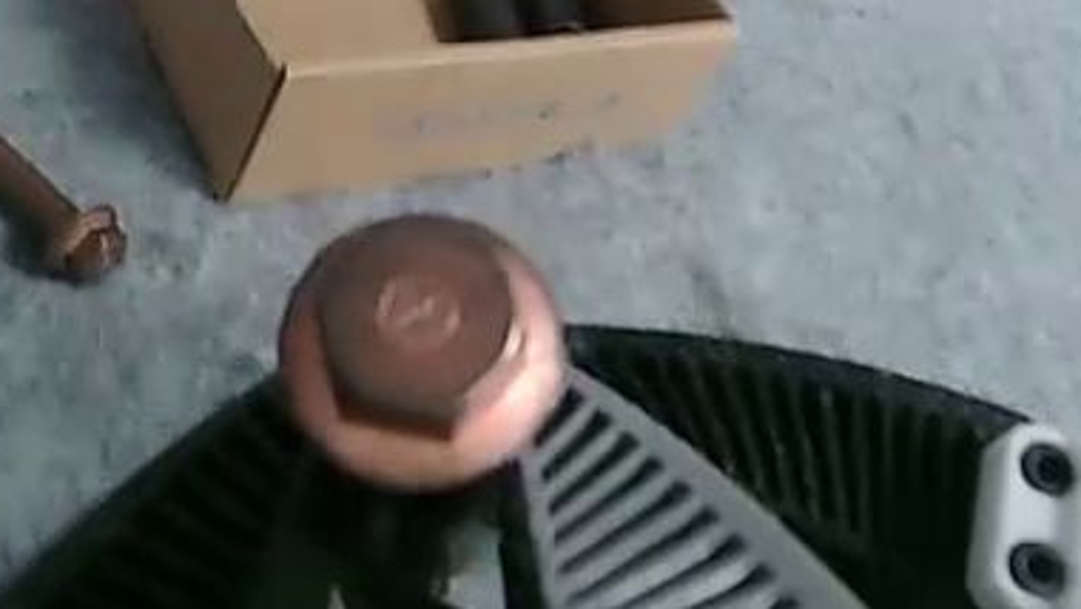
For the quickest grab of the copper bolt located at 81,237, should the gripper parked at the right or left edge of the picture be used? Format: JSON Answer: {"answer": "left"}
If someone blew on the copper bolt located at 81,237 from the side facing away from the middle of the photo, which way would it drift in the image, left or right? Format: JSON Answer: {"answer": "right"}
